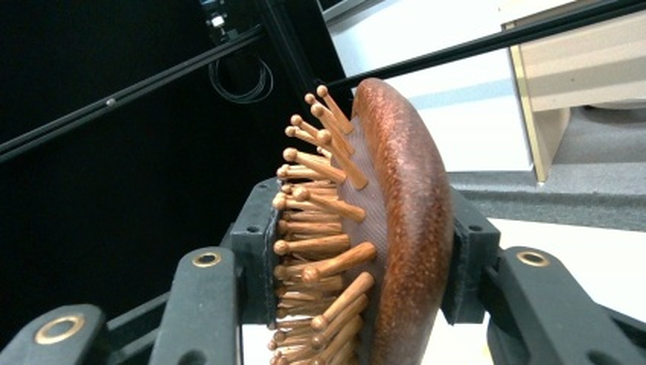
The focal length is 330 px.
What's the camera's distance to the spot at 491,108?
1.30 m.
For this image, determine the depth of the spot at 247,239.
0.08 m.
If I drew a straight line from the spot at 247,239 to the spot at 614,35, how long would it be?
1.34 m.
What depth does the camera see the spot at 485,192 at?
1.48 m.
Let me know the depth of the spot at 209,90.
1.33 m.
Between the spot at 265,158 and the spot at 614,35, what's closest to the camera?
The spot at 614,35.
